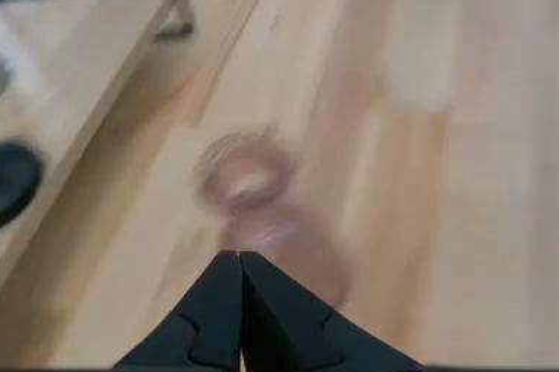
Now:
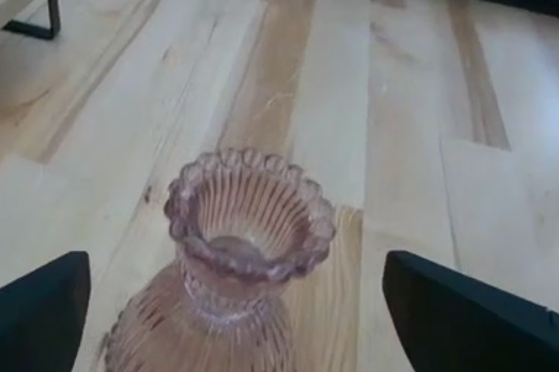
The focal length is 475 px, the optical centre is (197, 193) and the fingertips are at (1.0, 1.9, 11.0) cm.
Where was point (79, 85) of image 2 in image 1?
[213, 64]
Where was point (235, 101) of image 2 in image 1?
[335, 43]
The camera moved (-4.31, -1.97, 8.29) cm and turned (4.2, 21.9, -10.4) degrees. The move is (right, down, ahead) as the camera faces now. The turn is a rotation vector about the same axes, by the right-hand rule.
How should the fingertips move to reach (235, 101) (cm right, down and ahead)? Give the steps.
In image 1: (335, 43)
Lens distortion: small
With the camera's turn undone = (335, 43) rotated by (-4.2, -21.9, 10.4) degrees = (170, 96)
Parallax in x = 170 - 235 = -65 px
Pixels from centre = 170 - 197 = -27 px
Depth = (focal length * move right - pixels from centre * move ahead) / parallax = (475 * (-4.31) - (-27) * 8.29) / (-65) = (-2047.25 - (-223.83)) / (-65) = -1823.42 / (-65) = 28.1 cm
Right of the camera = (x - centre x) * depth / focal length = (235 - 197) * 28.1 / 475 = 2.2 cm
Down from the camera = (y - centre y) * depth / focal length = (101 - 193) * 28.1 / 475 = -5.4 cm
Offset = (right, down, depth) - fingertips = (2.2, -5.4, 28.1) - (1.0, 1.9, 11.0) = (1.2, -7.3, 17.1) cm
Between the fingers? no
